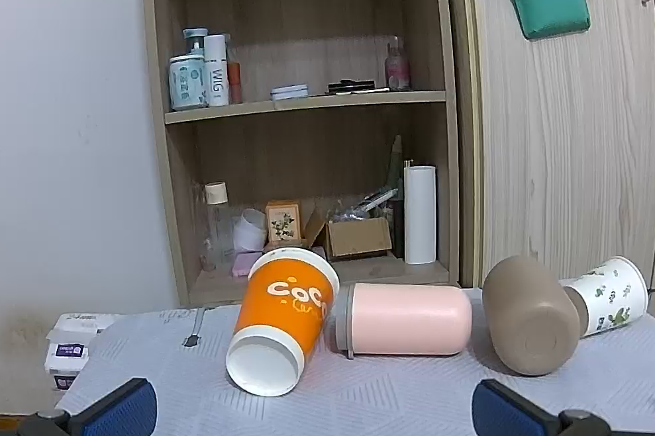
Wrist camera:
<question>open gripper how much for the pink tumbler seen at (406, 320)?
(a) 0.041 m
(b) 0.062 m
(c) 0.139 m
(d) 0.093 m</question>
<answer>(b) 0.062 m</answer>
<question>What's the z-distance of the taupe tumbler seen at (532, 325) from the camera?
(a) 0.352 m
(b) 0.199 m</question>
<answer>(a) 0.352 m</answer>
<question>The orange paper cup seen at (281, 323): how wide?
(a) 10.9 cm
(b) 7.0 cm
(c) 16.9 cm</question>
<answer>(b) 7.0 cm</answer>
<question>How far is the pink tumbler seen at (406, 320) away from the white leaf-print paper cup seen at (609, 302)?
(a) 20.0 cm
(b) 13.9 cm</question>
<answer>(a) 20.0 cm</answer>
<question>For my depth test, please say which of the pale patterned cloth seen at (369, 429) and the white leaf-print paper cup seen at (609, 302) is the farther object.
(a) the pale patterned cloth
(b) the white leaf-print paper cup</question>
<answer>(b) the white leaf-print paper cup</answer>
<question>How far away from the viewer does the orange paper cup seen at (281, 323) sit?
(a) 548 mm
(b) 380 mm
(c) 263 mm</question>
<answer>(b) 380 mm</answer>
